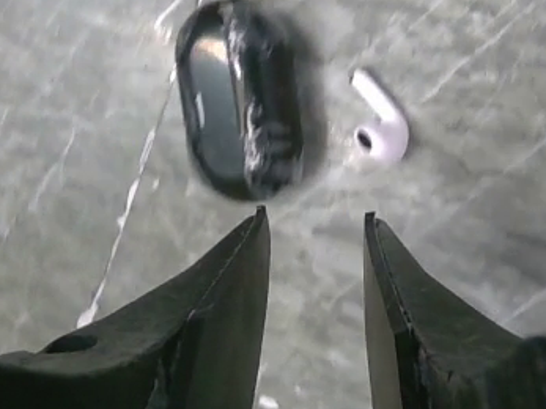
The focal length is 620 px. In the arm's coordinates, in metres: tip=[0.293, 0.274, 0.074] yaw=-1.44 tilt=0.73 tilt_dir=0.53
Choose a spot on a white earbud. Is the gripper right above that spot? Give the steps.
White earbud: at (381, 139)
Spot straight below the gripper: (384, 173)
Error right in the picture ≈ -0.001 m
Error up in the picture ≈ 0.011 m
Picture right, in the arm's axes = (cos(yaw), sin(yaw)) = (cos(-1.44), sin(-1.44)) = (0.130, -0.991)
Picture up, in the arm's axes = (-sin(yaw), cos(yaw)) = (0.991, 0.130)
Move = error right × picture right + error up × picture up = -0.001 × (0.130, -0.991) + 0.011 × (0.991, 0.130) = (0.011, 0.002) m
New position = tip + move = (0.293, 0.274) + (0.011, 0.002) = (0.304, 0.276) m
Distance to move = √(0.011² + 0.002²) = 0.011 m
Lined up (within 0.02 m)? 0.011 < 0.02, so yes
